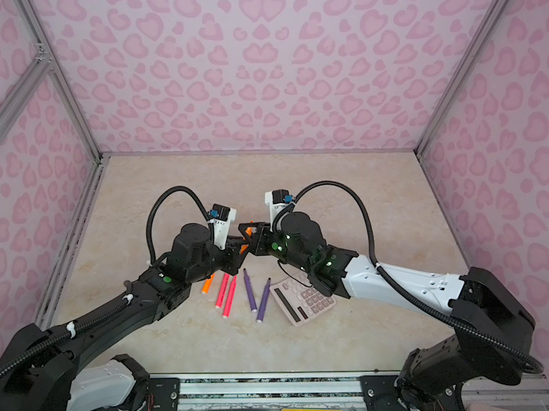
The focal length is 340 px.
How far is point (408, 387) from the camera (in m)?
0.656
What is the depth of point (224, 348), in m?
0.818
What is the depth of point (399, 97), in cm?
109.9
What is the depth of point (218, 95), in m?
1.091
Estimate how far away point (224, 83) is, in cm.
105.7
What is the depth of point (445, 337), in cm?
83.3
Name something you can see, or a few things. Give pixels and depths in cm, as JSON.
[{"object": "aluminium base rail", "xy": [379, 391], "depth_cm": 75.4}]
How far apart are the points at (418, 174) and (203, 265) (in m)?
0.878
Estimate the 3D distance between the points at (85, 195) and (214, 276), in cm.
56.9
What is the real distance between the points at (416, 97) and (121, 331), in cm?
106.8
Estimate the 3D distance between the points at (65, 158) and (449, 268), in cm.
119.3
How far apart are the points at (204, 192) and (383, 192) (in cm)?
59.0
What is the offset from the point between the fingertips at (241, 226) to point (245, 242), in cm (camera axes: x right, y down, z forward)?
0.9, 3.3, -3.5
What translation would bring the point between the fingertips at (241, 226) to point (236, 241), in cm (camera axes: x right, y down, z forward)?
-1.1, 2.4, -7.3
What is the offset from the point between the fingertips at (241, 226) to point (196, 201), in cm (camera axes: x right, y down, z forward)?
-9.1, -6.5, -11.5
